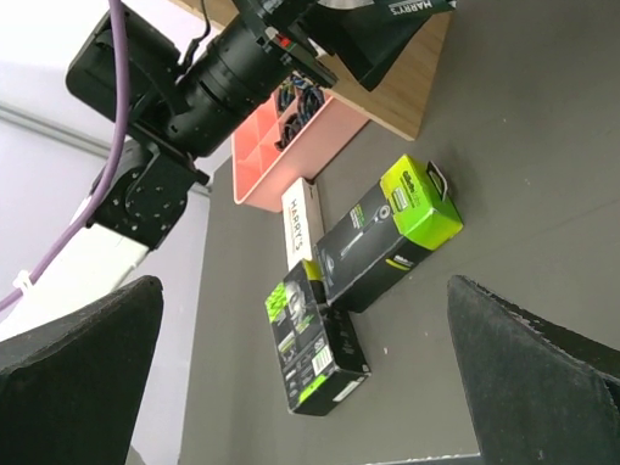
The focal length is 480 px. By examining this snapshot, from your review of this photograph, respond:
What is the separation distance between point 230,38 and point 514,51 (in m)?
0.366

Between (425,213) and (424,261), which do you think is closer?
(425,213)

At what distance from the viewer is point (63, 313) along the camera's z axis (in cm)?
38.9

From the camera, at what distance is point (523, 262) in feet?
1.486

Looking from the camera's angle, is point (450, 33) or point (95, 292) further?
point (450, 33)

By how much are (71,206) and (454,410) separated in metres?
0.910

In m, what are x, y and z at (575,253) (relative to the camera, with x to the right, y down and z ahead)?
(0.233, 0.019, 0.414)

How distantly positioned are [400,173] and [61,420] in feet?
1.648

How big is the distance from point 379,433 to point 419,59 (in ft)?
1.544

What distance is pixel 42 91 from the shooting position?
99.1 centimetres

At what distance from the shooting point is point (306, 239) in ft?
2.340

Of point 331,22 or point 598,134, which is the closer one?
point 331,22

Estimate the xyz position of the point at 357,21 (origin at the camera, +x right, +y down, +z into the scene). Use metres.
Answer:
(0.036, -0.161, 0.358)

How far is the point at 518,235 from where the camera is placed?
1.530ft

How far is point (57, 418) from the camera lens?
8.9cm

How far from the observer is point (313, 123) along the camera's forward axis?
70.9cm

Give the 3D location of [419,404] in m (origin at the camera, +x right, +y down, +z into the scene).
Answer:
(0.115, 0.180, 0.500)

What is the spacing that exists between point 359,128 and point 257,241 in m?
0.305

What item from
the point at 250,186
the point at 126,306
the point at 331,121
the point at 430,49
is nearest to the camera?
the point at 126,306

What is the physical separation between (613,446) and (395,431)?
48.5 centimetres

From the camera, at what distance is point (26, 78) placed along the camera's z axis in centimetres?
96.0

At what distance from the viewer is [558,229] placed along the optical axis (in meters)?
0.434

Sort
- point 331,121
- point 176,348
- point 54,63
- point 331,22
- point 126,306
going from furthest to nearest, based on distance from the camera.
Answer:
point 176,348, point 54,63, point 331,121, point 331,22, point 126,306
